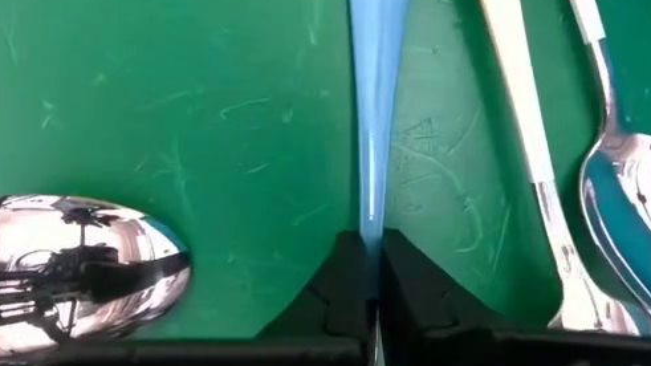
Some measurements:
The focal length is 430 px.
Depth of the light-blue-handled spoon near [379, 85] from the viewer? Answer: ~10.0 centimetres
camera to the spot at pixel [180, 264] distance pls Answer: ~10.1 centimetres
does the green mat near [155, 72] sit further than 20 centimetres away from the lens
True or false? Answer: false
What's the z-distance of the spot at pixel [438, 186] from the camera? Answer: ~10.7 centimetres
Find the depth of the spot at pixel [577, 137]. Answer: ~10.5 centimetres
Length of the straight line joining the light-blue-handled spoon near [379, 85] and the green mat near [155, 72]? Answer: ~5.4 centimetres
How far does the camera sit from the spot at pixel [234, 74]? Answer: ~10.3 centimetres
